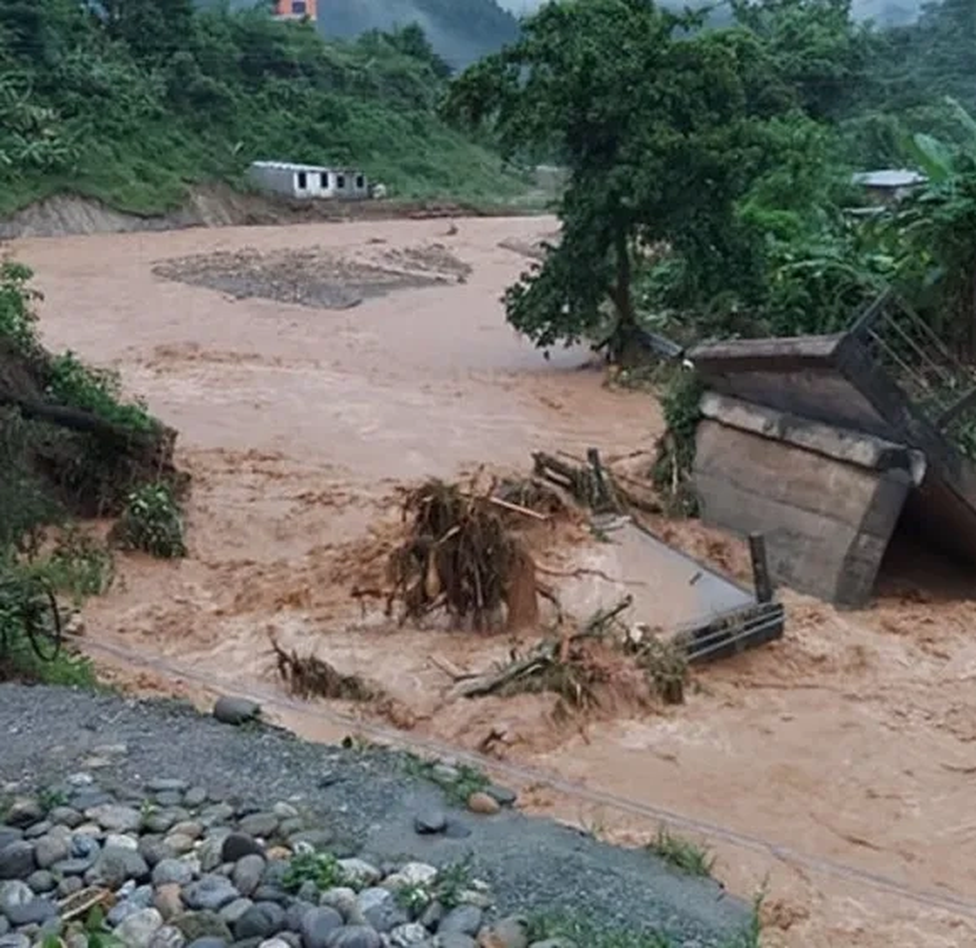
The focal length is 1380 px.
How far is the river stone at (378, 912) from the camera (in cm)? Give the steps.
Edge pixels: (366, 888), (391, 929)
Physical span ≈ 12.8 cm
Apparent span = √((391 − 366)² + (929 − 888)²) = 48 px
Depth = focal length × physical span / apparent span = 1380 × 12.8 / 48 = 368.0 cm
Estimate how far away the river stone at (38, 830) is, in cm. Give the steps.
Edge pixels: (26, 835), (53, 823)
Physical span ≈ 8.7 cm
Apparent span = √((53 − 26)² + (835 − 823)²) = 30 px
Depth = focal length × physical span / apparent span = 1380 × 8.7 / 30 = 400.2 cm
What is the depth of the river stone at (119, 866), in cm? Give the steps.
Edge pixels: (91, 869), (148, 868)
Physical span ≈ 15.9 cm
Apparent span = √((148 − 91)² + (869 − 868)²) = 57 px
Depth = focal length × physical span / apparent span = 1380 × 15.9 / 57 = 384.9 cm
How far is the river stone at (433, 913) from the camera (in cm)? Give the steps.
Edge pixels: (440, 901), (425, 929)
Physical span ≈ 8.5 cm
Apparent span = √((440 − 425)² + (929 − 901)²) = 32 px
Depth = focal length × physical span / apparent span = 1380 × 8.5 / 32 = 366.6 cm
